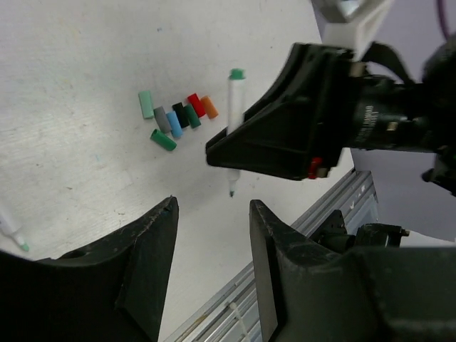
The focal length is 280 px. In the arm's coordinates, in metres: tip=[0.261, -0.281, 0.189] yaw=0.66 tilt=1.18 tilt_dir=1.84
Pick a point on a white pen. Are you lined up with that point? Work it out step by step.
White pen: at (236, 81)
Going straight down, the gripper lands at: (96, 207)
Error right in the image ~ 0.044 m
Error up in the image ~ 0.092 m
Image right, in the arm's axes = (cos(yaw), sin(yaw)) = (cos(0.66), sin(0.66)) = (0.790, 0.613)
Image up, in the arm's axes = (-sin(yaw), cos(yaw)) = (-0.613, 0.790)
Move = error right * image right + error up * image up = 0.044 * (0.790, 0.613) + 0.092 * (-0.613, 0.790) = (-0.022, 0.100) m
Target = tip + move = (0.261, -0.281) + (-0.022, 0.100) = (0.239, -0.181) m
Length of the move = sqrt((-0.022)**2 + 0.100**2) = 0.102 m
Lined up (within 0.02 m)? 0.102 >= 0.02, so no
